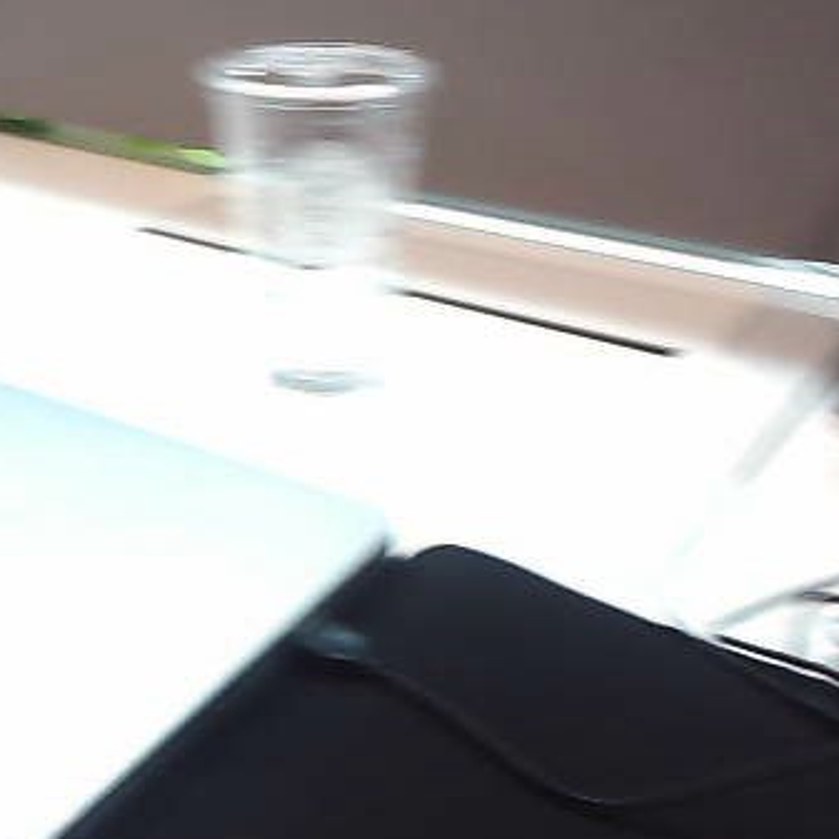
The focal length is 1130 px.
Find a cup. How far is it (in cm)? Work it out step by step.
Pixel: (318, 121)
Endpoints: (314, 43), (314, 390)
Span in pixels = 390 − 43 = 347 px
Actual span ≈ 15.0 cm
Depth = focal length × actual span ÷ span in pixels = 1130 × 15.0 ÷ 347 = 48.8 cm
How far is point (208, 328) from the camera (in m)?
0.61
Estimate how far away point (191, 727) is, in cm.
31.2
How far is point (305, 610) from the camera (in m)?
0.35
